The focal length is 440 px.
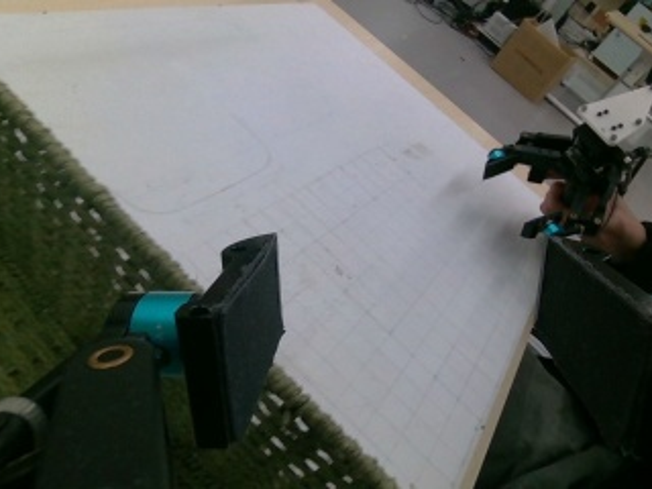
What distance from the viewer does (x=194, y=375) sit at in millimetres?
73

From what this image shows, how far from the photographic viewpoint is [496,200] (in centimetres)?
55.3

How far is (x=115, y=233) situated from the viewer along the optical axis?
0.170 meters

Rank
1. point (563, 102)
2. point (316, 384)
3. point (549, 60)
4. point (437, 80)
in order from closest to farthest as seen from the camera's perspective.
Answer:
point (316, 384)
point (437, 80)
point (549, 60)
point (563, 102)

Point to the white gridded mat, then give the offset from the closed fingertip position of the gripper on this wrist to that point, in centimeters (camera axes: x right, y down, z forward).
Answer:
[272, 133], offset (-7.1, -11.5, 32.3)

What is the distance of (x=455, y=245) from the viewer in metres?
0.454

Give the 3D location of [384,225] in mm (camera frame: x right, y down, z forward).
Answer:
(57, -19, 423)

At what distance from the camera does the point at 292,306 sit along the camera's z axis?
321 mm

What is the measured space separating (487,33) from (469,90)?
92.5cm

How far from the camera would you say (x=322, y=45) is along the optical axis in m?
0.604

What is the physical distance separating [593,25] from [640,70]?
75.5cm

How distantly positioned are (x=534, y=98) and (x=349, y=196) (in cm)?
298.2

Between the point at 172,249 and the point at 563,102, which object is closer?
the point at 172,249

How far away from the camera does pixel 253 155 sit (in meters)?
0.404

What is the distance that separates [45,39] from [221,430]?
16.74 inches

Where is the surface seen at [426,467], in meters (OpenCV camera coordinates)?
(0.067, 0.148, 0.287)

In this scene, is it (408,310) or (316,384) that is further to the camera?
(408,310)

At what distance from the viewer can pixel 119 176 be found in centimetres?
33.0
